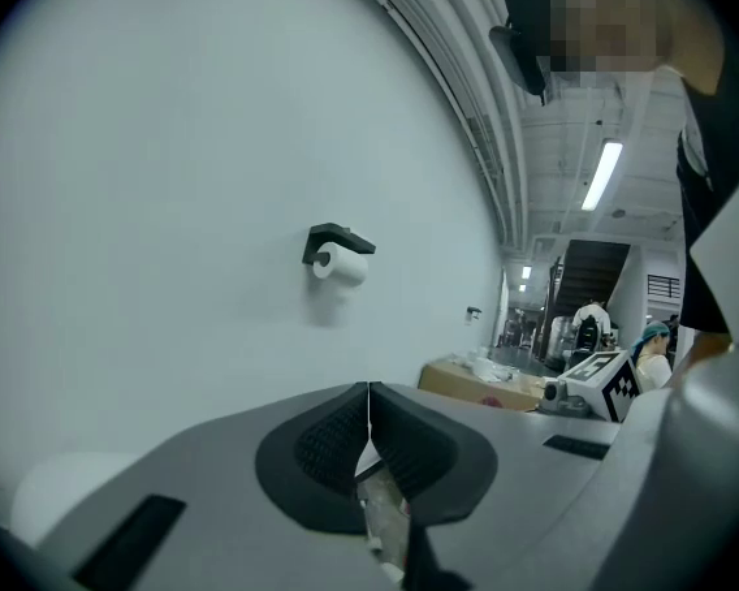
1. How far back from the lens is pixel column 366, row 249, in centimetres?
approx. 51.9 centimetres
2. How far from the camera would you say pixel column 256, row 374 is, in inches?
approx. 16.7 inches
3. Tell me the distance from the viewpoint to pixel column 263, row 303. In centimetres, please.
approx. 42.4 centimetres
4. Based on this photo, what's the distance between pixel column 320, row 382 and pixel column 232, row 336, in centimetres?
approx. 30.7 centimetres
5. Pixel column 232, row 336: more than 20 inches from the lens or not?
no
